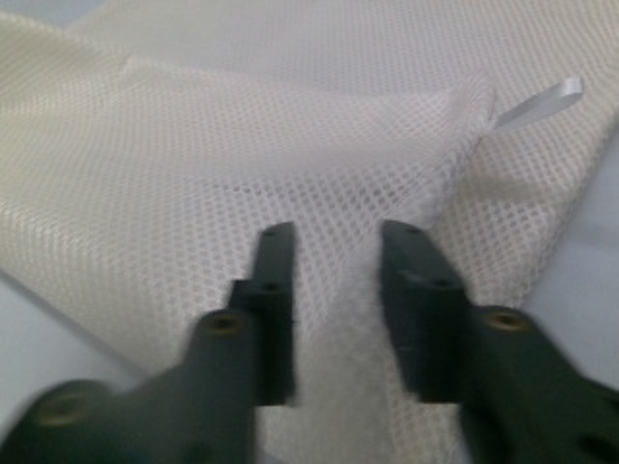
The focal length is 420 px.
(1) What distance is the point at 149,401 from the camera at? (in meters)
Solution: About 0.060 meters from the camera.
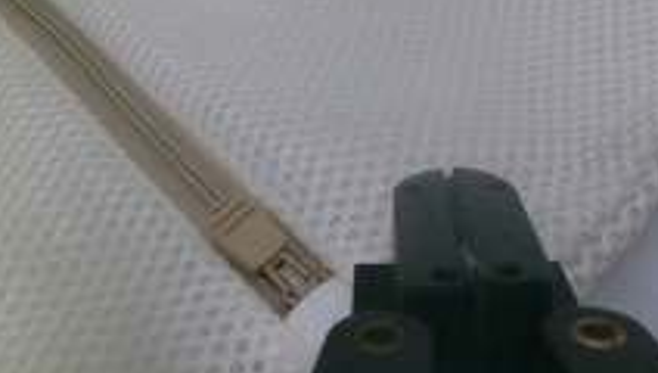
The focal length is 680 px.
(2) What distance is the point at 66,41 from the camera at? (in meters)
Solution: About 0.213 meters from the camera.
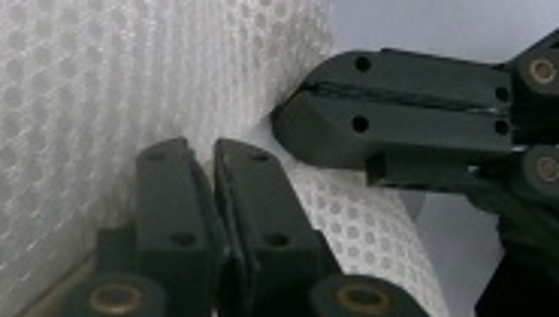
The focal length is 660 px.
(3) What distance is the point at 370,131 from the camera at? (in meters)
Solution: About 0.127 meters from the camera.
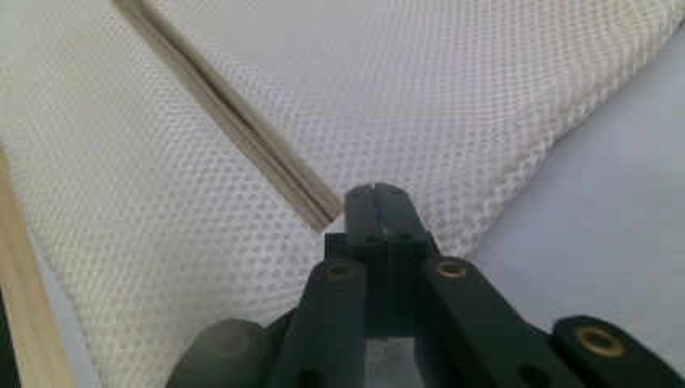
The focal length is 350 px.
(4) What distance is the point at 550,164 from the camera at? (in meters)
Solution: About 0.121 meters from the camera.
